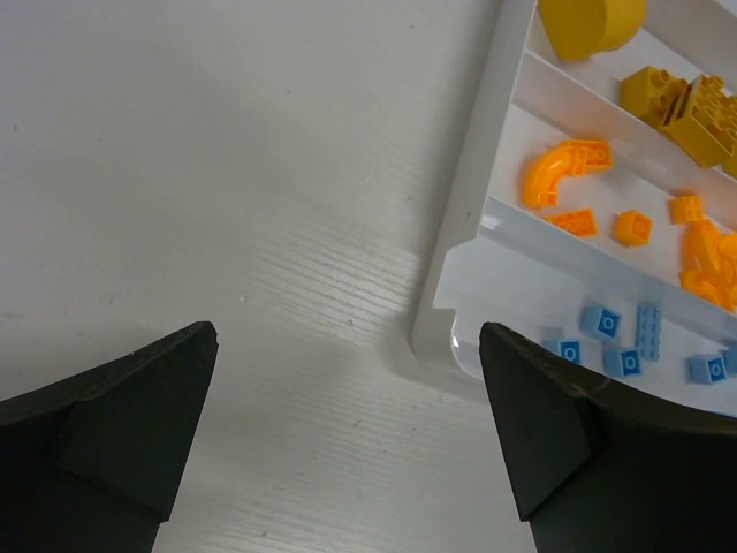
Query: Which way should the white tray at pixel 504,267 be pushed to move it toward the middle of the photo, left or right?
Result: left
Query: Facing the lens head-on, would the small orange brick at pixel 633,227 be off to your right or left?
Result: left
